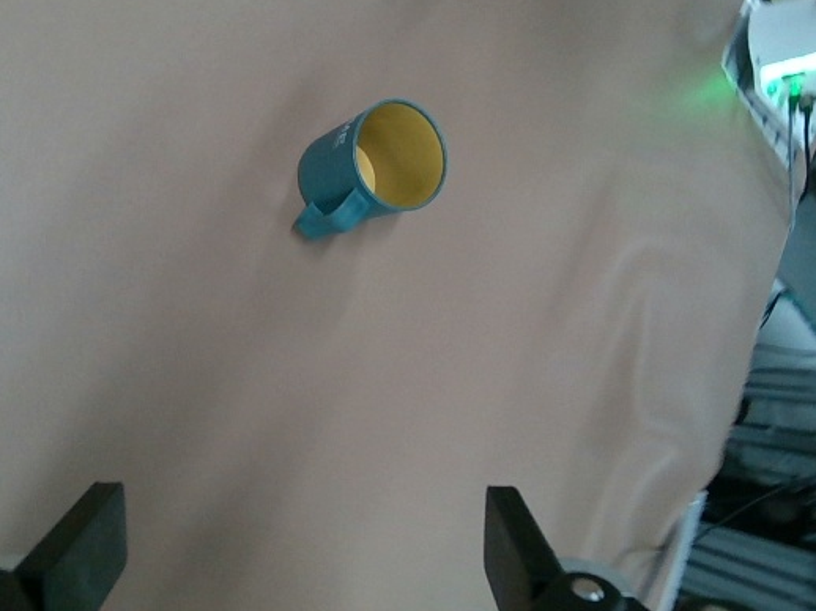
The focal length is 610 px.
(1) Looking at the picture, what's the actual width of the dark teal cup @ (x=377, y=166)? Answer in a sentence.
Solution: The span of the dark teal cup @ (x=377, y=166) from edge to edge is 67 mm.
(2) Based on this photo, what's the distance between the dark teal cup @ (x=377, y=166) and the handle @ (x=314, y=224)? Answer in a sentence.
Solution: The distance of the dark teal cup @ (x=377, y=166) from the handle @ (x=314, y=224) is about 77 mm.
(3) For this image, determine the depth of the handle @ (x=314, y=224). Answer in a sentence.
Solution: The handle @ (x=314, y=224) sits 464 mm from the camera.
(4) What's the distance to the dark teal cup @ (x=377, y=166) from the camera position? Answer in a sentence.
Solution: Measured from the camera, the dark teal cup @ (x=377, y=166) is 496 mm away.
(5) what length is the dark teal cup @ (x=377, y=166)
Answer in a sentence.
Solution: At full length, the dark teal cup @ (x=377, y=166) measures close to 115 mm.
